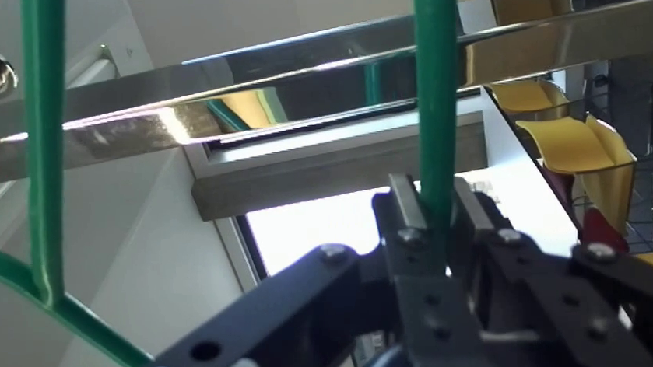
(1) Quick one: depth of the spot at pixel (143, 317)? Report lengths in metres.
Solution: 2.88 metres
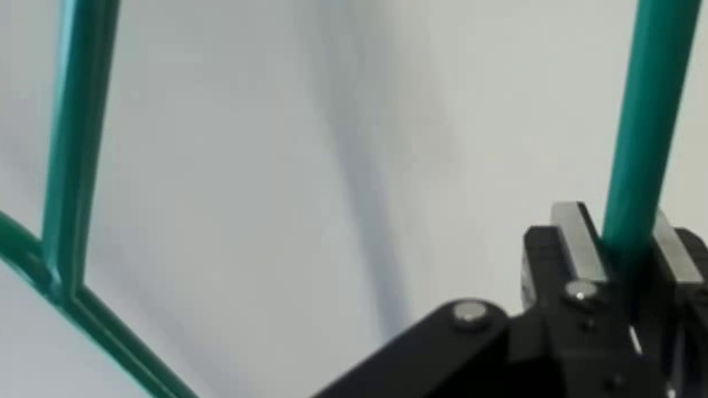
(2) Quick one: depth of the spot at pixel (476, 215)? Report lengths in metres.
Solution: 0.24 metres
